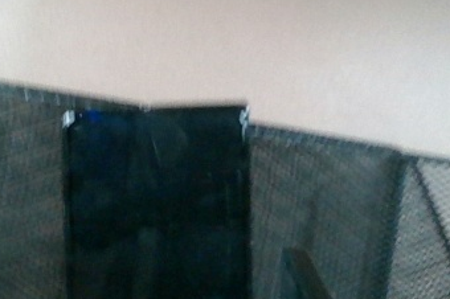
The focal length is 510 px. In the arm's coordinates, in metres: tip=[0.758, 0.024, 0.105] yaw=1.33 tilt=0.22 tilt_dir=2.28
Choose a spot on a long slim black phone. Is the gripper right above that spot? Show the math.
Long slim black phone: pixel (156, 217)
Where the gripper would land: (134, 242)
Error right in the picture ≈ 0.008 m
Error up in the picture ≈ 0.008 m
Picture right, in the arm's axes = (cos(yaw), sin(yaw)) = (cos(1.33), sin(1.33)) = (0.238, 0.971)
Picture up, in the arm's axes = (-sin(yaw), cos(yaw)) = (-0.971, 0.238)
Move = error right × picture right + error up × picture up = 0.008 × (0.238, 0.971) + 0.008 × (-0.971, 0.238) = (-0.006, 0.010) m
Target = tip + move = (0.758, 0.024) + (-0.006, 0.010) = (0.752, 0.034) m
Length of the move = √((-0.006)² + 0.010²) = 0.012 m
Lined up (within 0.02 m)? 0.012 < 0.02, so yes
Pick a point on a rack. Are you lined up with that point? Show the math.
Rack: pixel (342, 180)
Where the gripper would land: (134, 242)
Error right in the picture ≈ 0.120 m
Error up in the picture ≈ 0.008 m
Picture right, in the arm's axes = (cos(yaw), sin(yaw)) = (cos(1.33), sin(1.33)) = (0.238, 0.971)
Picture up, in the arm's axes = (-sin(yaw), cos(yaw)) = (-0.971, 0.238)
Move = error right × picture right + error up × picture up = 0.120 × (0.238, 0.971) + 0.008 × (-0.971, 0.238) = (0.021, 0.118) m
Target = tip + move = (0.758, 0.024) + (0.021, 0.118) = (0.779, 0.142) m
Length of the move = √(0.021² + 0.118²) = 0.120 m
Lined up (within 0.02 m)? 0.120 ≥ 0.02, so no
